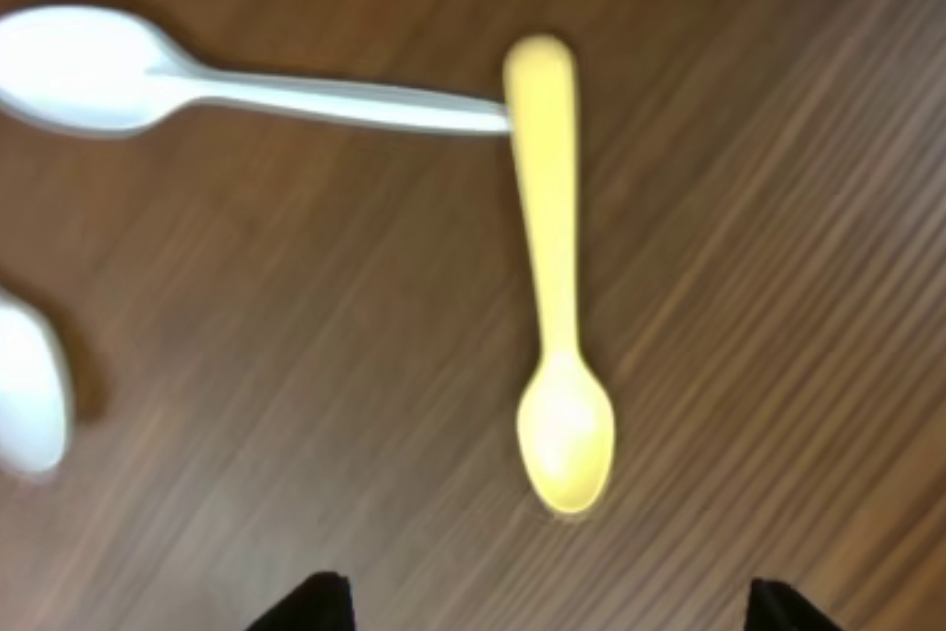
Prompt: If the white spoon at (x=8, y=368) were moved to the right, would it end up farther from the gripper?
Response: no

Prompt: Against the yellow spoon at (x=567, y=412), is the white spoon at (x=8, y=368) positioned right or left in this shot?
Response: left

